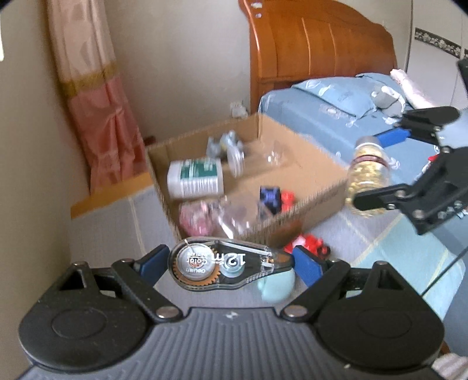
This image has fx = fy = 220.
Q1. Counting pixel columns from the left edge, does the silver-capped jar sit in a lower-numbered column than the white bottle at (x=196, y=180)?
A1. No

Q2. Quick one: tapping the white bottle at (x=196, y=180) to move it nearer the silver-capped jar. left or right side, as seen in the image?
A2. Left

Q3. If I push the cardboard box at (x=307, y=205) from its left side, will it move toward the centre or away from the centre of the photo?
A3. Away from the centre

